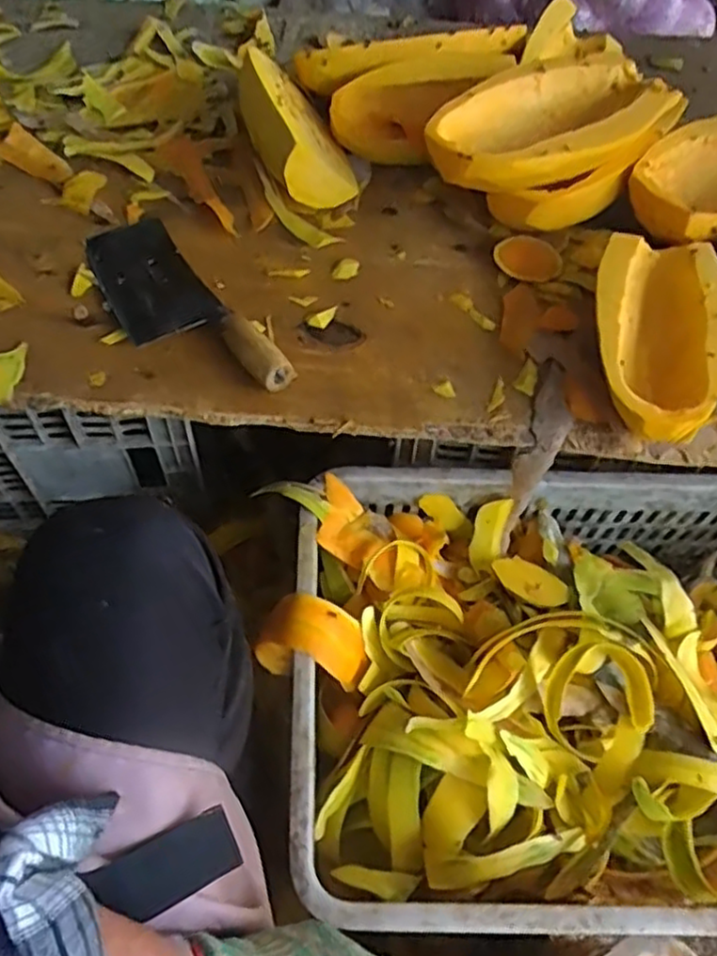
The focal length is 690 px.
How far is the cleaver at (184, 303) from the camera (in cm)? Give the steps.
Endpoints: (119, 227), (272, 391)
True span ≈ 18.7 cm
Span in pixels = sqrt((272 - 119)^2 + (391 - 227)^2) = 224 px
Depth = focal length * true span / span in pixels = 690 * 18.7 / 224 = 57.6 cm
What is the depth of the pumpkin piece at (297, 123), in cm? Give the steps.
Endpoints: (246, 47), (351, 200)
True span ≈ 17.7 cm
Span in pixels = sqrt((351 - 246)^2 + (200 - 47)^2) = 186 px
Depth = focal length * true span / span in pixels = 690 * 17.7 / 186 = 65.7 cm
